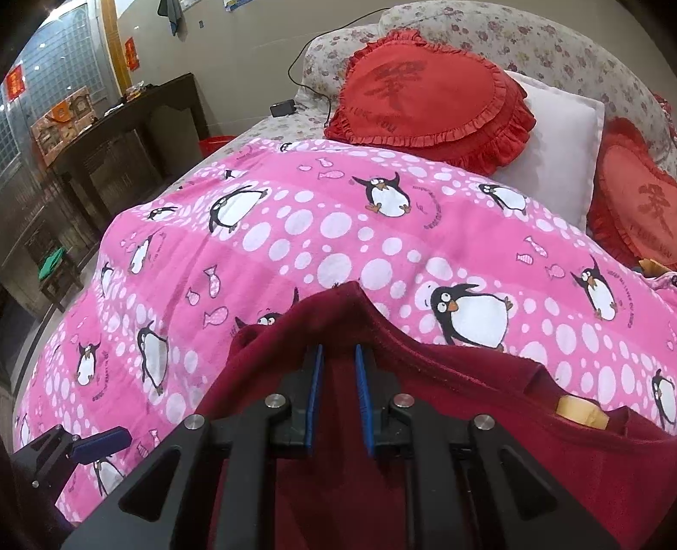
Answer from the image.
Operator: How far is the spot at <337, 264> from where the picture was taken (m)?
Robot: Depth: 0.158m.
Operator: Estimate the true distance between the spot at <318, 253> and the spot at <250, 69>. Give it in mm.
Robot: They're about 1317mm apart.
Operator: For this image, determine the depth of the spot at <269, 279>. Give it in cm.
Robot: The spot at <269, 279> sits about 15.9cm away.
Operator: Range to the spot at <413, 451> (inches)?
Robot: Estimated at 2.1in.
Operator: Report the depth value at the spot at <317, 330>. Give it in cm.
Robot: 11.2cm or so.
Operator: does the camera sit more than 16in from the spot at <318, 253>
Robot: nope
